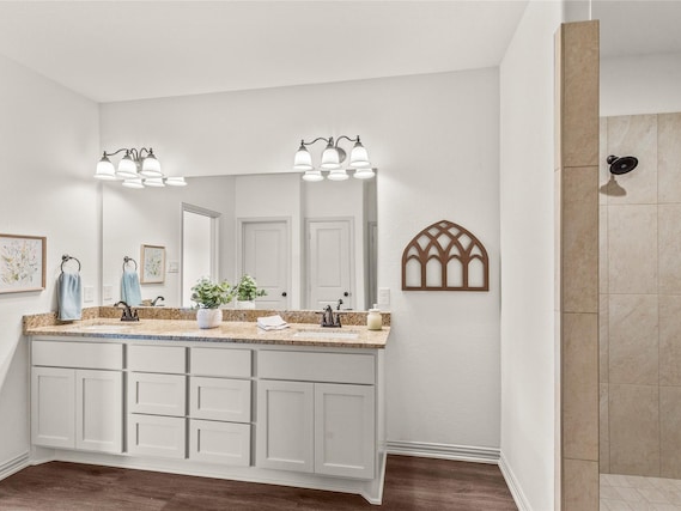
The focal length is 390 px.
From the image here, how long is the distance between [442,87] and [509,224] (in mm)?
1050

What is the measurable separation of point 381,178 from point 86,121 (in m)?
2.33

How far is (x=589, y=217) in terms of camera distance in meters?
1.48

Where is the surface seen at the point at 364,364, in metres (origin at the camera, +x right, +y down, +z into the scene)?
(0.13, 0.60, 2.15)

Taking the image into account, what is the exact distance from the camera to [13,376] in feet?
8.42

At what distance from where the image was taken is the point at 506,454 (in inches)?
93.8

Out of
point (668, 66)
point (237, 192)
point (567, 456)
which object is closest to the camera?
point (567, 456)

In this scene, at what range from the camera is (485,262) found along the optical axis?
8.44 feet

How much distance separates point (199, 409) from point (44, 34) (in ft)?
7.67

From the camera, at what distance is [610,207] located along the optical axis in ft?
7.27

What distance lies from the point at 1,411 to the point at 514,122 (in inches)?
140

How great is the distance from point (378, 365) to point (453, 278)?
84 cm

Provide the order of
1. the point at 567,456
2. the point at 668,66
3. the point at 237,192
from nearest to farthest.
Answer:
the point at 567,456, the point at 668,66, the point at 237,192

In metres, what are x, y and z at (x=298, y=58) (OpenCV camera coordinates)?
(-0.26, -1.25, 2.49)

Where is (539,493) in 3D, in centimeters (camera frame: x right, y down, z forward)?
(90, 108, 176)

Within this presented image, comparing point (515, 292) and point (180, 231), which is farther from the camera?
point (180, 231)

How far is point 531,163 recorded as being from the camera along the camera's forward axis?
6.22 feet

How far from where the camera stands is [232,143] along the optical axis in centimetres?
298

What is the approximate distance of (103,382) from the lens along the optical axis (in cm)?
251

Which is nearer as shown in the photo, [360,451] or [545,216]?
[545,216]

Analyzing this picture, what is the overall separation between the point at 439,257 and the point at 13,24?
2793 millimetres

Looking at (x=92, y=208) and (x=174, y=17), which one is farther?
(x=92, y=208)

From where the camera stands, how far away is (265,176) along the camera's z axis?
290 cm
